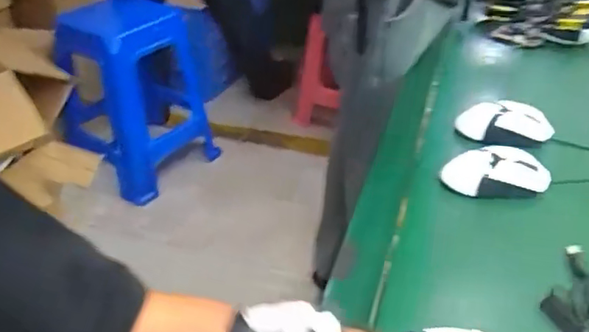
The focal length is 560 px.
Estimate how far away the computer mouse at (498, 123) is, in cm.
77.9
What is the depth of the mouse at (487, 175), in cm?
68.5
